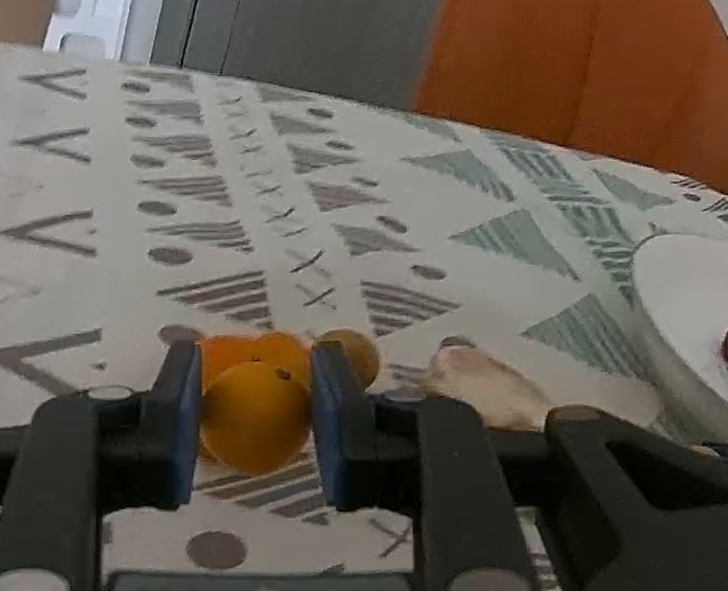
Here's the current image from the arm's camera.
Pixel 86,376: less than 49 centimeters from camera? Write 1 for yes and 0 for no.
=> 1
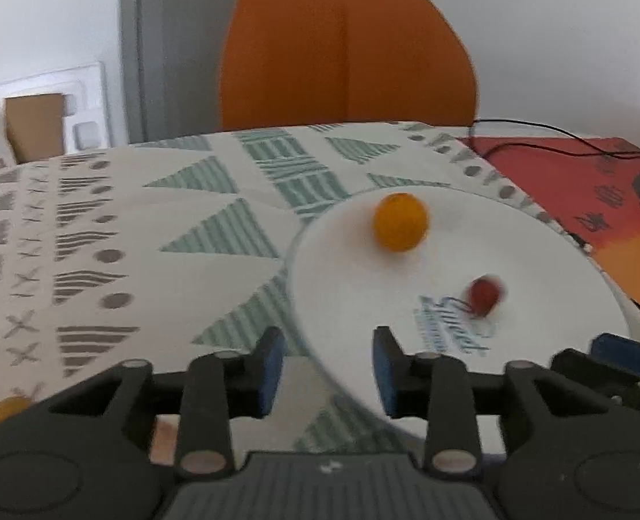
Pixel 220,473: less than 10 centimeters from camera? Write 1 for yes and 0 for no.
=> 1
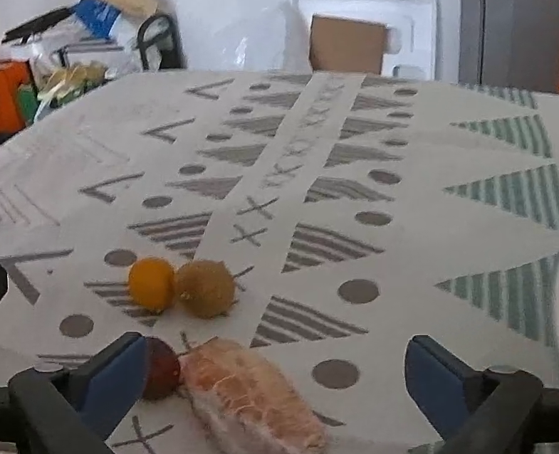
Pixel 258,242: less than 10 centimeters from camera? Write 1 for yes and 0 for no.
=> 0
